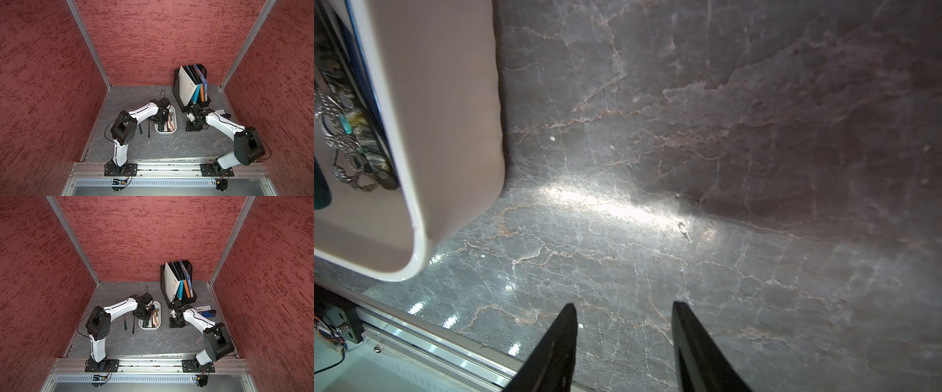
The lateral move that lines the hand up with the storage box @ x=450, y=136 is 8cm left.
The along-axis distance from the fingertips to the storage box @ x=450, y=136 works out to 4cm.
In the camera picture, the vertical way to aim at the storage box @ x=450, y=136 is up.
